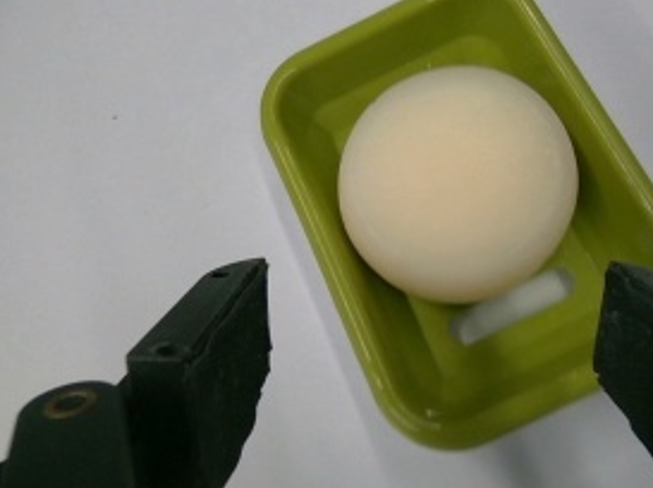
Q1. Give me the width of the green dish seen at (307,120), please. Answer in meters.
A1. 0.092 meters

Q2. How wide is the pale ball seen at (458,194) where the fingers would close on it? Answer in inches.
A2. 2.6 inches

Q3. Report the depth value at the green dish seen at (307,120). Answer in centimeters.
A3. 17.7 centimeters

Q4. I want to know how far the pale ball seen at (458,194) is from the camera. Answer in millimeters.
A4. 134 millimeters

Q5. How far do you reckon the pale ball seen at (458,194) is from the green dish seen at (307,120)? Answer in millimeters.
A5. 69 millimeters

